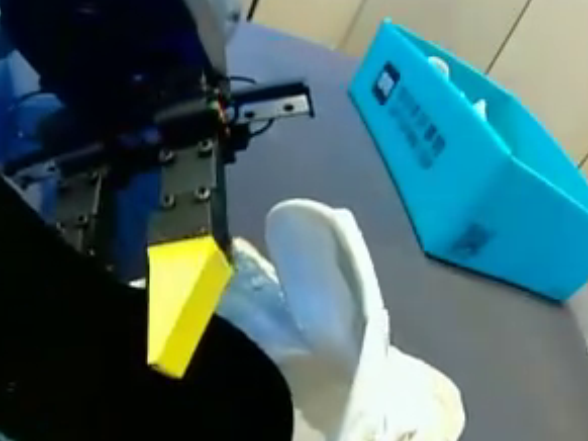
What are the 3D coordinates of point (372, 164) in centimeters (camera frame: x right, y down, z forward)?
(9.9, -7.1, 52.2)

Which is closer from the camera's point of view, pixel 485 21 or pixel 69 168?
pixel 69 168

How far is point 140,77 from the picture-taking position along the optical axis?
15.5cm

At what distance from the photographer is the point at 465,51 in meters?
2.182

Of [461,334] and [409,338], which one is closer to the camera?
[409,338]

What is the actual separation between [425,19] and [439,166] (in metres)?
2.027

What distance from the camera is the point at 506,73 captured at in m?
2.210

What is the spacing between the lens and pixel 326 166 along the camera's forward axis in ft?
1.536

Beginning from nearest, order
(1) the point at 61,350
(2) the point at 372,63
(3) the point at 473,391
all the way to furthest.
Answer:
1. (1) the point at 61,350
2. (3) the point at 473,391
3. (2) the point at 372,63

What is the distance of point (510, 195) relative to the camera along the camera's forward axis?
381 millimetres

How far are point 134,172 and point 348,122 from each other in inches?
18.14

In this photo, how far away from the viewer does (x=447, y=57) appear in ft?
2.153

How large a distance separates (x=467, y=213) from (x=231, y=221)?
0.755 feet

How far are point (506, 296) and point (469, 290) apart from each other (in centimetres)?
7.6

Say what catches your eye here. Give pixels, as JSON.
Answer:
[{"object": "shoe", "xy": [350, 338]}]

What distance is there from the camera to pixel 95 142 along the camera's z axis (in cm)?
15.6

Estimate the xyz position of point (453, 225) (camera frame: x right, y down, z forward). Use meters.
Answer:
(0.162, -0.001, 0.411)

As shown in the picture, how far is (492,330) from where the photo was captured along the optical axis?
1.315 ft
